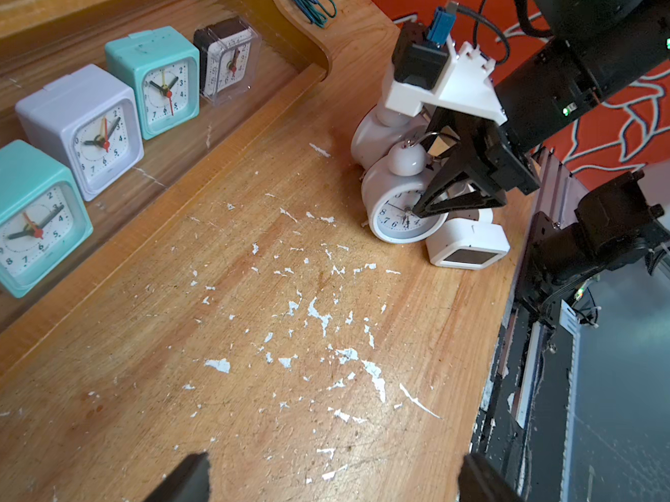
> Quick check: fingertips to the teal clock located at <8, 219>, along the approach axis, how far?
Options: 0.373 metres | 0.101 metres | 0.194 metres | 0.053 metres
0.101 metres
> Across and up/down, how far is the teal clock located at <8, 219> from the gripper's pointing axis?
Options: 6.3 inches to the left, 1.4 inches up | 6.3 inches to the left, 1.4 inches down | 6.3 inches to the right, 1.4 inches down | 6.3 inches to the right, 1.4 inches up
6.3 inches to the left, 1.4 inches up
